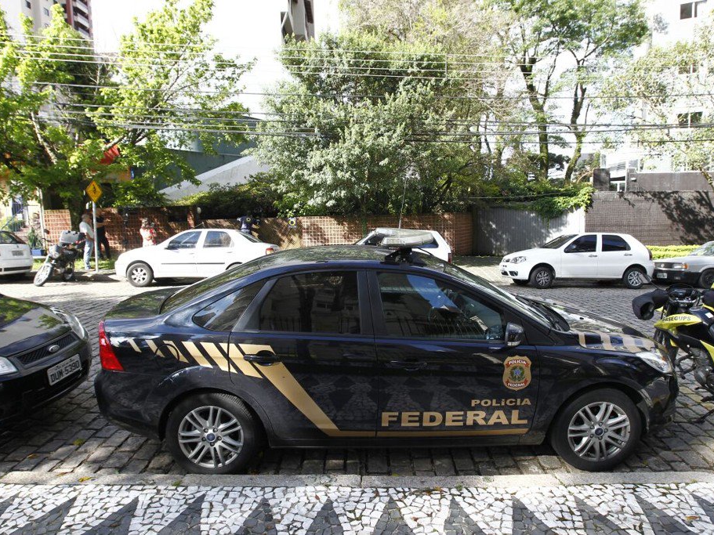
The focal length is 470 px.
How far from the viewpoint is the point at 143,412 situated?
3.35 metres

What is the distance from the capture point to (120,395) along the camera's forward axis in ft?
11.2

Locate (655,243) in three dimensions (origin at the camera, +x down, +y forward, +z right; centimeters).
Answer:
(-105, 1977, 1291)

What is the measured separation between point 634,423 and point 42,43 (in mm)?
18404

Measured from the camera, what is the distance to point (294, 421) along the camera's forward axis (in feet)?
10.8

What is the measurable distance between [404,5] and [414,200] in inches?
331

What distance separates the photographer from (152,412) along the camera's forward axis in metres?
3.34

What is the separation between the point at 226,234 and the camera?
41.0 ft

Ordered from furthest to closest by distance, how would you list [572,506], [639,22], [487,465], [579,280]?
[639,22], [579,280], [487,465], [572,506]

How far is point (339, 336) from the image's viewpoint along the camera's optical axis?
3.25 meters

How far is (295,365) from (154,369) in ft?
3.29

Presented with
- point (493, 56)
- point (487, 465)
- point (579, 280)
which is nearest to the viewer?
point (487, 465)

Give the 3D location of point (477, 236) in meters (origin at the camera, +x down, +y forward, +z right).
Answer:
(-1.42, 21.54, 5.61)

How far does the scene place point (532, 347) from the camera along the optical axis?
3.26m

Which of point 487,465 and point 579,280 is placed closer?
point 487,465

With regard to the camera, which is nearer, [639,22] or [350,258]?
[350,258]

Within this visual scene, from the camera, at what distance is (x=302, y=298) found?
339 centimetres

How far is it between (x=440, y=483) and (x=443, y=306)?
1.22 metres

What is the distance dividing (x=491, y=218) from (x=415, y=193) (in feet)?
19.1

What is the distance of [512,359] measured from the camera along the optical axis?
3226 mm

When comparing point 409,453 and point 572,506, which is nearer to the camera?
point 572,506

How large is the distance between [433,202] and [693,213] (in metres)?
11.1

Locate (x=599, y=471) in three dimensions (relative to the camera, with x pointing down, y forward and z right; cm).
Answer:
(149, 335, 177)
